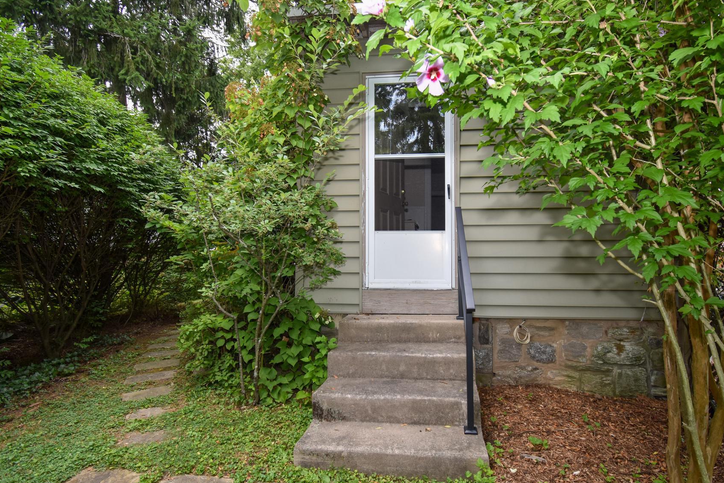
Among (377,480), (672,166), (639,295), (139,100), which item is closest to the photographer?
(672,166)

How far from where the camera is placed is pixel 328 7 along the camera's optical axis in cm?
297

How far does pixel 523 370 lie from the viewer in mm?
2955

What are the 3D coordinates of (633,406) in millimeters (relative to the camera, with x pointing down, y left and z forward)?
(1126, -1864, 2589)

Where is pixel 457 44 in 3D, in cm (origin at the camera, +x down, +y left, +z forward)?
(-69, -34, 139)

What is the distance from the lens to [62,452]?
7.71 ft

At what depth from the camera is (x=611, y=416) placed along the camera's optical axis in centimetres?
243

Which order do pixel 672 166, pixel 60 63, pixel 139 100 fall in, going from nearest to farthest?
pixel 672 166
pixel 60 63
pixel 139 100

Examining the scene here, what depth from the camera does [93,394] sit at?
3.23 m

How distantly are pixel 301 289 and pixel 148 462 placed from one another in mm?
1383

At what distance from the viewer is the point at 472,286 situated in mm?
2977

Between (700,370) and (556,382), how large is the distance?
144 centimetres

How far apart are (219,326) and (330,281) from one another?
902mm

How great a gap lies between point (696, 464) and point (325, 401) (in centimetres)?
178

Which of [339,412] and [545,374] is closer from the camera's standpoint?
[339,412]

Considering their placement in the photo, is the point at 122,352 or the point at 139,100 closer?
the point at 122,352

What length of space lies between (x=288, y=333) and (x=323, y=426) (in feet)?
2.86

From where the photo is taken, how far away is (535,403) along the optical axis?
264 centimetres

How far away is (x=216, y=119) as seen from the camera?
3016mm

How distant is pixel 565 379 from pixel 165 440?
8.97ft

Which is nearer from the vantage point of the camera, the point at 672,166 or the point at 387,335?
the point at 672,166

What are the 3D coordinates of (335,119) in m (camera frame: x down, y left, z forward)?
(-0.95, 0.20, 3.13)

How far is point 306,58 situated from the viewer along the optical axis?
3.16 metres
